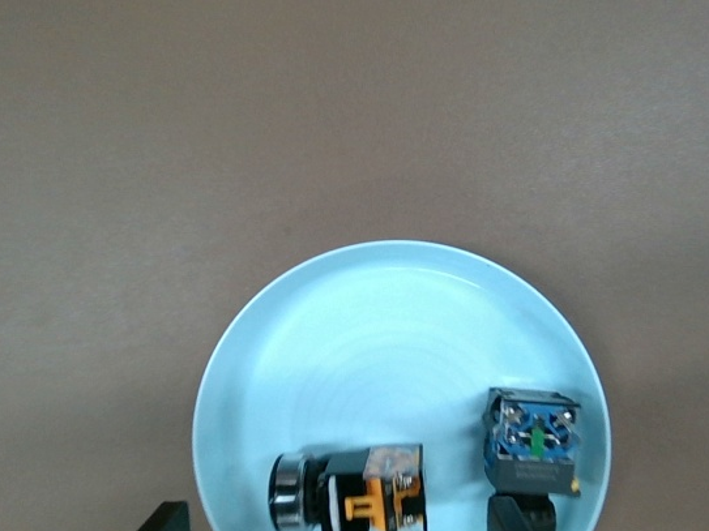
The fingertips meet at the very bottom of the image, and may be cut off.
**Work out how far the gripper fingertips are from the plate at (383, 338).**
9.1 centimeters

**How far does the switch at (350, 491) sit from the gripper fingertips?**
4.4 centimeters

